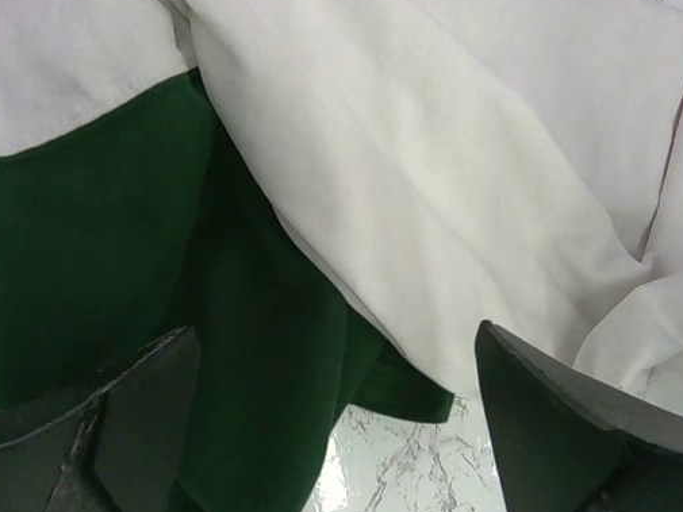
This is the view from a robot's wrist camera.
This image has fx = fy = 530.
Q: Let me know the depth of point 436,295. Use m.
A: 0.215 m
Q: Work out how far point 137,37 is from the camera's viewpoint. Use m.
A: 0.185 m
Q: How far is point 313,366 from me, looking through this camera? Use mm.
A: 199 mm
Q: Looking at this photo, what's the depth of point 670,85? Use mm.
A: 315 mm
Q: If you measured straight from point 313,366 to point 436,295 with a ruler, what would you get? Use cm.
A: 5.8 cm
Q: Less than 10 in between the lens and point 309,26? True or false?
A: true
